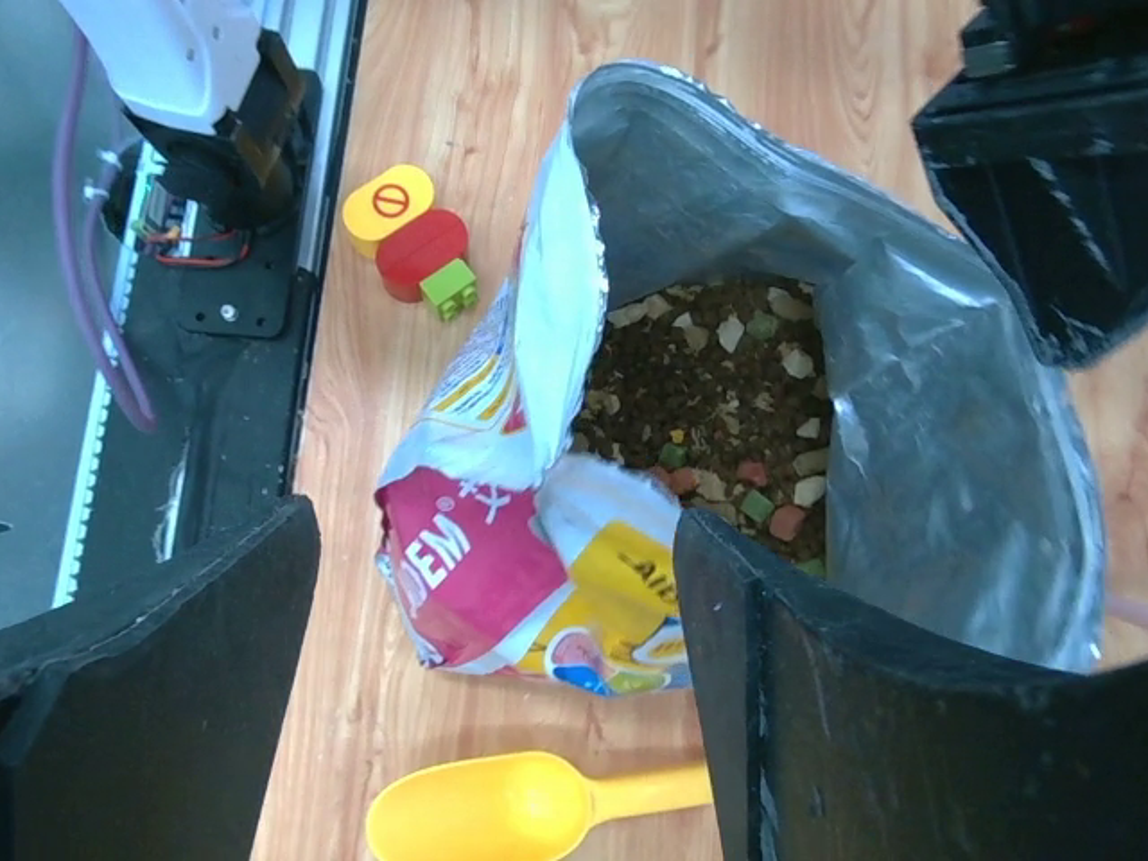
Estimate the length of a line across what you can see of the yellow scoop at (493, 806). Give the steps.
True span ≈ 19.2 cm
Endpoints: (372, 806), (695, 806)
Span in the image = 695 − 372 = 323 px
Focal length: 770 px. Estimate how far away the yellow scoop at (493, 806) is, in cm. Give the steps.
Depth = focal length × true span / span in the image = 770 × 19.2 / 323 = 45.8 cm
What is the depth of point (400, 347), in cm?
51.4
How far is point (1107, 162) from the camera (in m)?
0.15
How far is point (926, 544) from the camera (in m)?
0.28
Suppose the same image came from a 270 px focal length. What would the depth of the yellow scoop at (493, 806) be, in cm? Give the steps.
Depth = focal length × true span / span in the image = 270 × 19.2 / 323 = 16.0 cm
